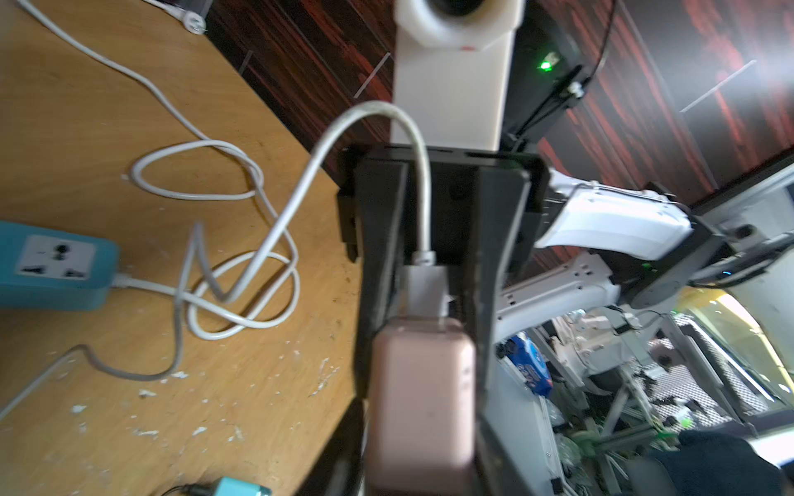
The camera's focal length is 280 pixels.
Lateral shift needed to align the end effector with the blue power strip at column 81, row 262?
left 10.1 in
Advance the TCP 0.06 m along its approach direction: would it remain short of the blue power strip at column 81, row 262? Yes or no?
yes
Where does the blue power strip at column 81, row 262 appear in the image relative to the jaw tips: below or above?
above
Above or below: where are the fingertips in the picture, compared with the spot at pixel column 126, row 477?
above
